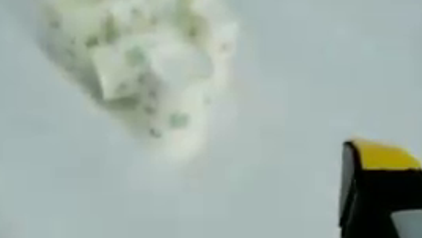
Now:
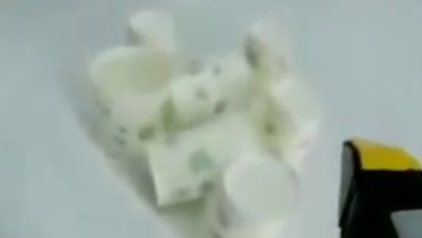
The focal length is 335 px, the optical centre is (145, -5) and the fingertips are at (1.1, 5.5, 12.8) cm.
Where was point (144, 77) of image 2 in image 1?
out of view
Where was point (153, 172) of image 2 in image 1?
[100, 77]
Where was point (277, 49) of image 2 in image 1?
out of view
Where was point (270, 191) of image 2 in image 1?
[188, 68]
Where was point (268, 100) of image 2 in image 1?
[191, 12]
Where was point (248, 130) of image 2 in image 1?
[173, 32]
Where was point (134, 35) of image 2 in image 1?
out of view
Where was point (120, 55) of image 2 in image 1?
out of view
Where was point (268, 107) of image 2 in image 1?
[191, 18]
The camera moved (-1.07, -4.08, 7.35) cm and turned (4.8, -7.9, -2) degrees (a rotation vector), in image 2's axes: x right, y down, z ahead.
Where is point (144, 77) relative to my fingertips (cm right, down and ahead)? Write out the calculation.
Same point in image 1: out of view, so can't triangulate
Depth by eye ≈ 29.4 cm
Right of the camera = (x − centre x) × depth ÷ focal length = (144 − 145) × 29.4 ÷ 335 = -0.1 cm
Down from the camera = (y − centre y) × depth ÷ focal length = (77 − (-5)) × 29.4 ÷ 335 = 7.2 cm
Offset = (right, down, depth) − fingertips = (-0.1, 7.2, 29.4) − (1.1, 5.5, 12.8) = (-1.2, 1.7, 16.6) cm
Would the fingertips close on that exact spot? no
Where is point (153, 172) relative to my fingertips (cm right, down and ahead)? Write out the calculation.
Same point in image 1: (100, 77)
Lens distortion: too large to triangulate
Depth by eye ≈ 22.2 cm
Right of the camera ≈ 0.6 cm
Down from the camera ≈ 13.0 cm
Offset = (right, down, depth) − fingertips = (0.6, 13.0, 22.2) − (1.1, 5.5, 12.8) = (-0.5, 7.5, 9.4) cm
Would the fingertips close on that exact spot? no
